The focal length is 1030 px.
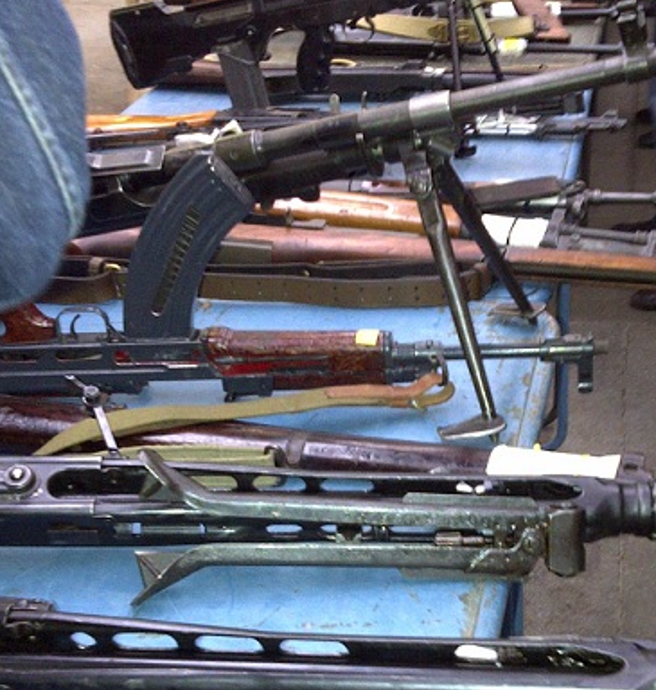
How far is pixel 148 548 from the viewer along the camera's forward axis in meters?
1.27

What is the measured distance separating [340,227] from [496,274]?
397mm

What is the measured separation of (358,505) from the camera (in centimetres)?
114

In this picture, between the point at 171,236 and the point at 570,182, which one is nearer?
the point at 171,236

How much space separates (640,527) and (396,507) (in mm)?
265

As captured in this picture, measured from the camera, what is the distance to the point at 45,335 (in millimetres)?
1664

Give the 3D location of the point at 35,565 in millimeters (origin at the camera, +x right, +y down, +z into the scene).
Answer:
(-370, 278, 1336)

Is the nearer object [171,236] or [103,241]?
[171,236]

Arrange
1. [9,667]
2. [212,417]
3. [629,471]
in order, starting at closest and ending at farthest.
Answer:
1. [9,667]
2. [629,471]
3. [212,417]

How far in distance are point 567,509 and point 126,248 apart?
3.88 ft

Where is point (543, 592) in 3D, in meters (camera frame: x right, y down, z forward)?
(0.48, 0.55, 2.31)

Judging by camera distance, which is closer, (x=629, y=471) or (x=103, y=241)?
(x=629, y=471)

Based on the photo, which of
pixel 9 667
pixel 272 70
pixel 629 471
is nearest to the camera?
pixel 9 667

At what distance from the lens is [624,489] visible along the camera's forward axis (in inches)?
44.0

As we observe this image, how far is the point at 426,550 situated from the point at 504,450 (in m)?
0.20

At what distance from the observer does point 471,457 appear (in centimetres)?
135

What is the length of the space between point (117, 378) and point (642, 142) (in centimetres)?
322

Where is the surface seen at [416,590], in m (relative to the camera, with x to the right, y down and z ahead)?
(0.10, 0.29, 1.22)

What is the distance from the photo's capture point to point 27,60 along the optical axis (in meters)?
0.44

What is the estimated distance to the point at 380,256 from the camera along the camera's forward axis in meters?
1.86

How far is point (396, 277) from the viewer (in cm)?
182

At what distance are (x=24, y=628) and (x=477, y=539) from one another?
481 millimetres

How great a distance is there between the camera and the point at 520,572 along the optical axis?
3.77 ft
